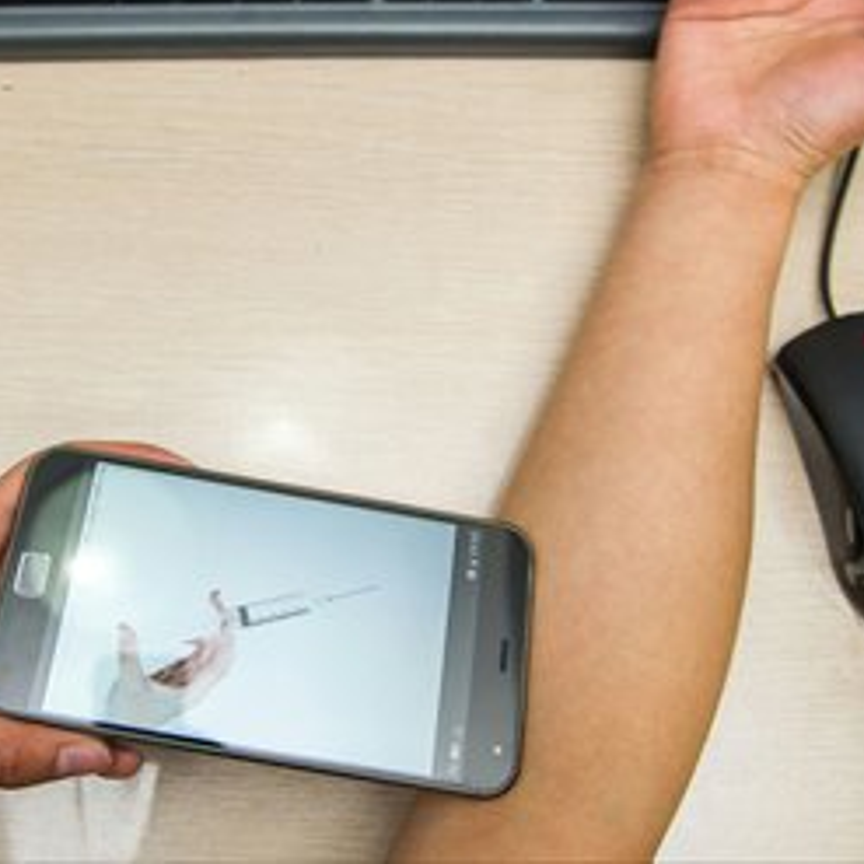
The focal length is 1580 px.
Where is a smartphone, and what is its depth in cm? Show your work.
Position in the image: (264, 624)
Edges: (5, 575), (522, 673)
Size in the image = sqrt((522 - 5)**2 + (673 - 575)**2) = 526 px
True size ~ 16.5 cm
Distance = focal length * true size / size in the image = 1580 * 16.5 / 526 = 49.6 cm
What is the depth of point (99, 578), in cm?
49.7
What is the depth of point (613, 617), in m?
0.518
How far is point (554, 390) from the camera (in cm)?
54.8
